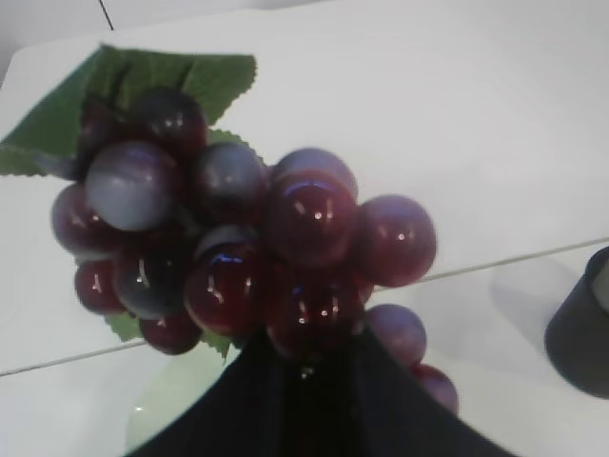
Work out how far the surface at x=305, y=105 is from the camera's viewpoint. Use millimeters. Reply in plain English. In camera coordinates, the surface at x=305, y=105 has a depth of 599 millimeters.
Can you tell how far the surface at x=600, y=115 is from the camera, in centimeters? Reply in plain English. From where the picture was taken, the surface at x=600, y=115 is about 53.9 centimeters away.
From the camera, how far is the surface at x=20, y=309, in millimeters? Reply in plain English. The camera is separated from the surface at x=20, y=309 by 456 millimeters.
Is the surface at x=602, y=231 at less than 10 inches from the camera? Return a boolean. false
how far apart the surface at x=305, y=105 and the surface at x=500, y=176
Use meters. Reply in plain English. The estimated distance from the surface at x=500, y=176 to the surface at x=305, y=105 is 0.250 meters.
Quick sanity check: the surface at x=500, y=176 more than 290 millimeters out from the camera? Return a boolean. true
